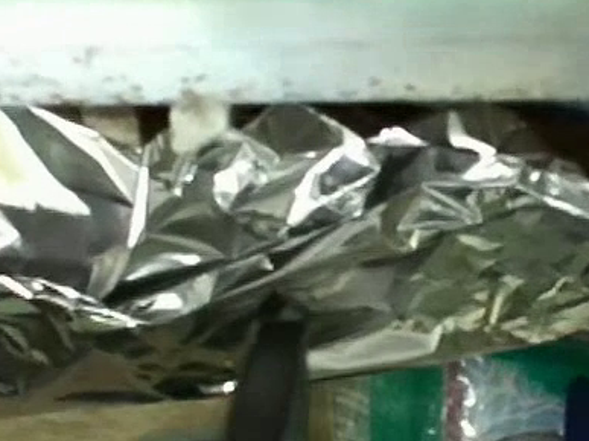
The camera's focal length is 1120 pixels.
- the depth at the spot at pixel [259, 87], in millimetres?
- 176mm, roughly.
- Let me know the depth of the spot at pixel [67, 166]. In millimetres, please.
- I'd say 234mm.
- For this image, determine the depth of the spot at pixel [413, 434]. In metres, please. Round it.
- The spot at pixel [413, 434] sits about 0.28m away.
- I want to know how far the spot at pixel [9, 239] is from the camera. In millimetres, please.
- Depth: 239mm.
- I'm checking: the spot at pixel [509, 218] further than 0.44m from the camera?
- no
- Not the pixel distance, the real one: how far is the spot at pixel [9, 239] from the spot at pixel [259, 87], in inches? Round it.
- The distance is about 3in.
